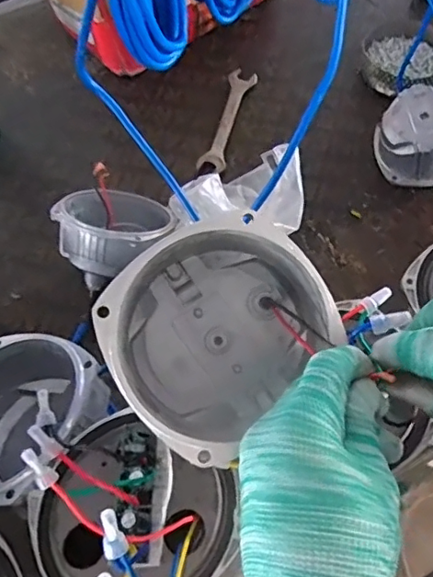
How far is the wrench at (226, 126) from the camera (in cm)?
83.9
